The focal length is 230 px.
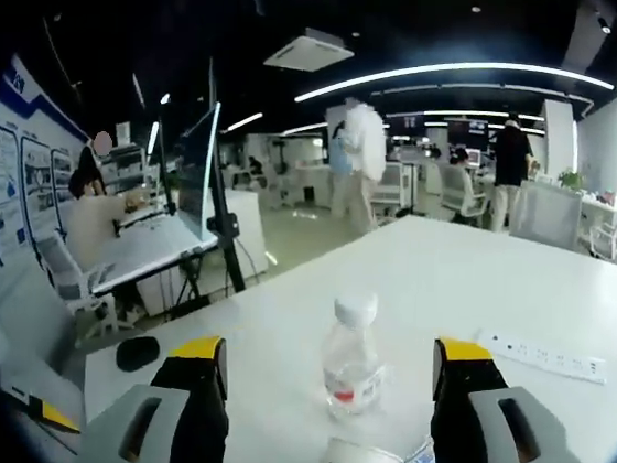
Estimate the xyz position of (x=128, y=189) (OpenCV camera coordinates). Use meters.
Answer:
(-3.555, -0.840, 3.512)

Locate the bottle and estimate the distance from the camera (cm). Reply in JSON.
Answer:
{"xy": [354, 358], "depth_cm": 16.2}

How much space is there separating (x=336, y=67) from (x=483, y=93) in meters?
3.435

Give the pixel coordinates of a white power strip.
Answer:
[541, 354]

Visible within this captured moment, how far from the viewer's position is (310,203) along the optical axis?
4879 mm

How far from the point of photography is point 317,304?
0.439m

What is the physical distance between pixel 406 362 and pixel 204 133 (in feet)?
1.699

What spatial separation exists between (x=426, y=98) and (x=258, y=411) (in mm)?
6173

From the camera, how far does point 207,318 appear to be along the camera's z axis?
16.33 inches

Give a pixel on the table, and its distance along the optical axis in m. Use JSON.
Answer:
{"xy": [477, 299], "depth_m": 0.366}

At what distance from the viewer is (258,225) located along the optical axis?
6.591 feet

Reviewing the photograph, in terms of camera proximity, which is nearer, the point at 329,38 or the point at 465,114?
the point at 329,38

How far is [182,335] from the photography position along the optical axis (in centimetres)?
36.1

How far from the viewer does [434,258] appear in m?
0.559

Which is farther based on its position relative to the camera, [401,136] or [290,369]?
[401,136]

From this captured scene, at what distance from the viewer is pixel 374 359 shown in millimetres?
161

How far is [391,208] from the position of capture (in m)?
2.943

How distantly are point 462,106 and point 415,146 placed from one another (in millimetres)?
2838

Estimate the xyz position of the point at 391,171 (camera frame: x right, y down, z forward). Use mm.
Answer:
(997, -734, 2633)
